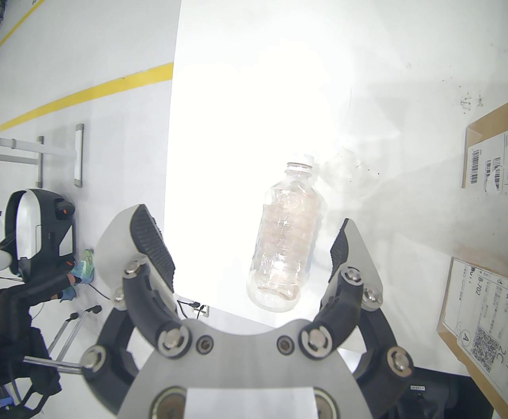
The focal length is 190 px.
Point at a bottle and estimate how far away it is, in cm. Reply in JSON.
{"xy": [278, 274], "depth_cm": 21.6}
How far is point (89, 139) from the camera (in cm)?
133.4
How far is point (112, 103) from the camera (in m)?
1.24
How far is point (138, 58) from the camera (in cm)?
115.5
